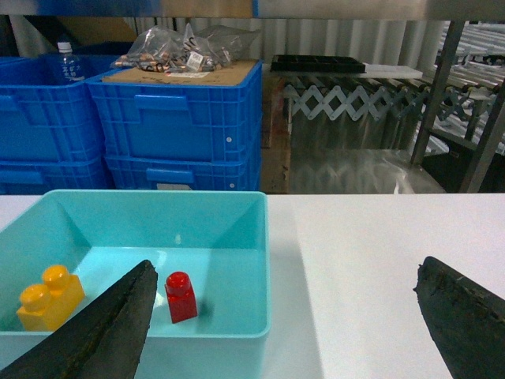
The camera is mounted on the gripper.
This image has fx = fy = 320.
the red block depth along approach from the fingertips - 181 mm
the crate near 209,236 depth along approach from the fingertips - 311 mm
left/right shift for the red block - left: 100 mm
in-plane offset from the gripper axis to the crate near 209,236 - left: 86 mm, down: 224 mm
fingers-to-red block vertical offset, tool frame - down: 195 mm
